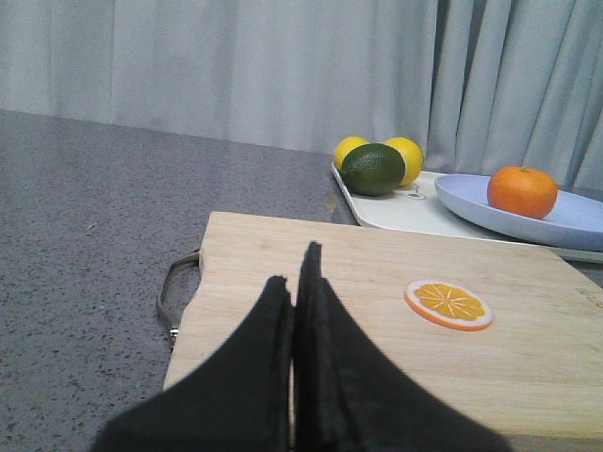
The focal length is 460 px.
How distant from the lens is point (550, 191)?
51.9 cm

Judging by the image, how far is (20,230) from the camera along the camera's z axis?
1.179 feet

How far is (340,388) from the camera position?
70mm

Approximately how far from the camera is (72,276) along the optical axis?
1.008 ft

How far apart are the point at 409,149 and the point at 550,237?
0.220 metres

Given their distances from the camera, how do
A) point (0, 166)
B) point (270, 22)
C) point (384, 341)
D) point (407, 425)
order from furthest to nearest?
point (270, 22), point (0, 166), point (384, 341), point (407, 425)

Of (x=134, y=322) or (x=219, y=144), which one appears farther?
(x=219, y=144)

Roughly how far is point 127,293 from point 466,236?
0.346m

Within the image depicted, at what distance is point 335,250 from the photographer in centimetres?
37.3

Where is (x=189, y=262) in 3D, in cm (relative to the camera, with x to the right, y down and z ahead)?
(-8.3, 4.2, 34.3)

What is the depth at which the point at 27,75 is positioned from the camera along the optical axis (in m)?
0.704

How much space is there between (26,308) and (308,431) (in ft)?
0.807

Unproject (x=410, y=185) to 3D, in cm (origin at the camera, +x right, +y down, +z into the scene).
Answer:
(15.5, -2.9, 66.3)

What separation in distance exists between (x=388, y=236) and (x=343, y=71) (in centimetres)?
40.8

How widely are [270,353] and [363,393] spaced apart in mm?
19

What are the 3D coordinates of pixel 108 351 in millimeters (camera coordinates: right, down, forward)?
(-101, 77, 243)

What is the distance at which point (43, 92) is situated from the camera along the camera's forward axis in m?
0.716

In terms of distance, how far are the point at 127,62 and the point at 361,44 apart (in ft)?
1.189

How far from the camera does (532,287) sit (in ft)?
1.194

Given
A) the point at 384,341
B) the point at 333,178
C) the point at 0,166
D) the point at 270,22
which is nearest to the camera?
the point at 384,341

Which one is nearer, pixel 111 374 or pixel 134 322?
pixel 111 374

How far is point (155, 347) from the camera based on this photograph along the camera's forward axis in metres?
0.253
